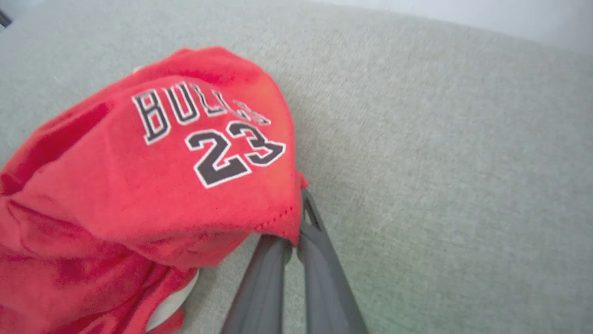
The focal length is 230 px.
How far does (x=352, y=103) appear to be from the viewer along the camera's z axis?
0.17m

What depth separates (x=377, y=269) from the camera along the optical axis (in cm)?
12.1

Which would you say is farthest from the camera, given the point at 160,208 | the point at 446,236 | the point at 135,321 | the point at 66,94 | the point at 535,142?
the point at 66,94

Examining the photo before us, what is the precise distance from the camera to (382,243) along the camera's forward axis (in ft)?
0.41

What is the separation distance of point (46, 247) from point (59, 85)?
0.768 feet

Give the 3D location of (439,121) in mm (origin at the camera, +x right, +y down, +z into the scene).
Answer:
(102, -31, 160)

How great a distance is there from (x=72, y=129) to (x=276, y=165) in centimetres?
10.0

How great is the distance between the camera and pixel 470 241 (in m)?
0.12

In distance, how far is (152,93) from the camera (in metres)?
0.10

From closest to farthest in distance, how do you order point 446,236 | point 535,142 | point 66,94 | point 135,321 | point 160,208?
point 160,208, point 135,321, point 446,236, point 535,142, point 66,94

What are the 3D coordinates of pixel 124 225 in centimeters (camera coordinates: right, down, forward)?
(-5.6, 1.9, 7.4)

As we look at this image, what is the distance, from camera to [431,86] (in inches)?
6.94

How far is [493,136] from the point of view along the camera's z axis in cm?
15.1

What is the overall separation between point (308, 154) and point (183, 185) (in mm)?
89

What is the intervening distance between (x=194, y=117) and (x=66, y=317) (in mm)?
97

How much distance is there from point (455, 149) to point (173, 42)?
0.28 m

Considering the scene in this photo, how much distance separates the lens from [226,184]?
8.2cm

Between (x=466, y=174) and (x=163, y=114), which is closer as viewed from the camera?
(x=163, y=114)

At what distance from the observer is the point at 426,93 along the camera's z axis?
0.17m

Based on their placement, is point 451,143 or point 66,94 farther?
point 66,94

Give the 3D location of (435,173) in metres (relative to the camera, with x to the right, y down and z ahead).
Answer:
(0.087, 0.005, 0.141)

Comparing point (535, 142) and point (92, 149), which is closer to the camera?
point (92, 149)

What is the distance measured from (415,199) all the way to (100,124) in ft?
0.52
